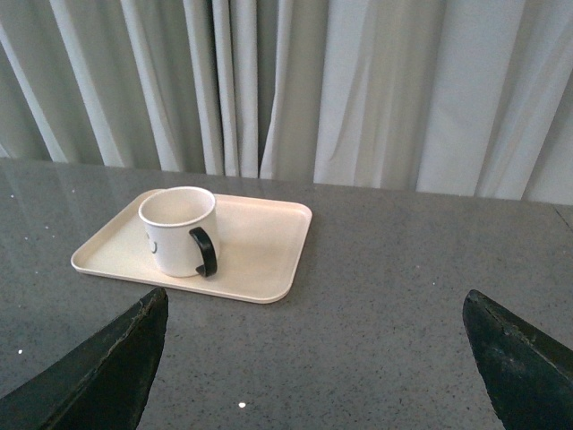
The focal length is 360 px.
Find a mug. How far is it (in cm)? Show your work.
Location: (177, 215)
Edge pixels: (175, 187), (183, 276)
Apparent size = √((183 - 175)² + (276 - 187)²) = 89 px
Real size ≈ 12.2 cm
Distance = focal length × real size / apparent size = 360 × 12.2 / 89 = 49.3 cm
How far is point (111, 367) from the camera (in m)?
0.071
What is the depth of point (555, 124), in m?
0.541
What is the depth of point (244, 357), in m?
0.361
